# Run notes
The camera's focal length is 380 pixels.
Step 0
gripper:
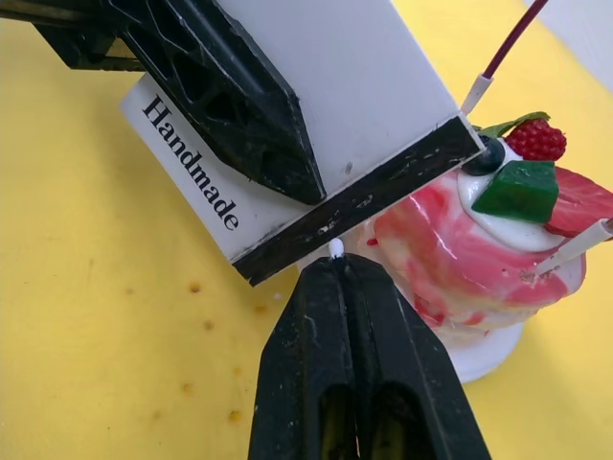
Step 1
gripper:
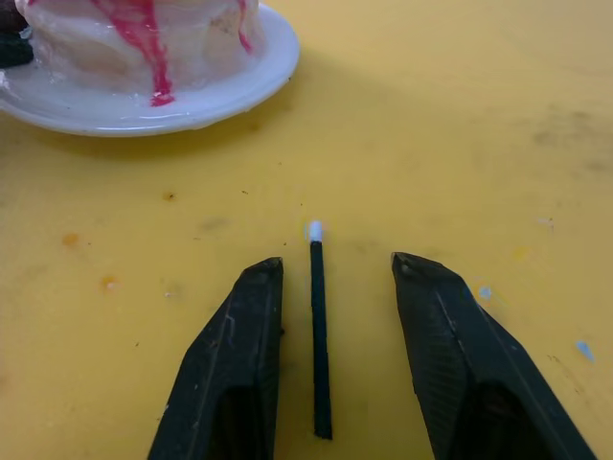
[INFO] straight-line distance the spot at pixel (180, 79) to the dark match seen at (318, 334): 9.6 cm
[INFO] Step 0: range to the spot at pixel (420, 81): 8.9 cm
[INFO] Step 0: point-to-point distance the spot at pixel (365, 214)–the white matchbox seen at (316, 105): 3.2 cm
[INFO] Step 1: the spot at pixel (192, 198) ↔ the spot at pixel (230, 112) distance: 3.3 cm
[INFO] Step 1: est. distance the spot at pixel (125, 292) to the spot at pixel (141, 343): 1.6 cm
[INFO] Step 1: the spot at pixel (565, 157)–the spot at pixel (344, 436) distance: 13.5 cm
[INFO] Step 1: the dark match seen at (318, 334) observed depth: 9.3 cm
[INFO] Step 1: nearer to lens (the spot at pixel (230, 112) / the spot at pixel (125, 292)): the spot at pixel (125, 292)
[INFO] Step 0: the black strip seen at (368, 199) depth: 10.1 cm
